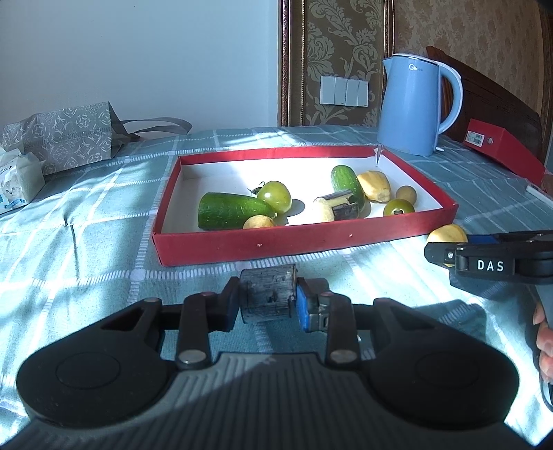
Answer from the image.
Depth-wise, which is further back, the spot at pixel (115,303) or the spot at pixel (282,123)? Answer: The spot at pixel (282,123)
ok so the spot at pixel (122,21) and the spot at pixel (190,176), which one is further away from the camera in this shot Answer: The spot at pixel (122,21)
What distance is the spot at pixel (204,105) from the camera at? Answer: Approximately 67.8 cm
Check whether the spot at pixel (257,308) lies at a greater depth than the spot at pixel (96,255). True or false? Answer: False
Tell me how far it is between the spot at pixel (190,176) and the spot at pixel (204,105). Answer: Approximately 43.8 cm
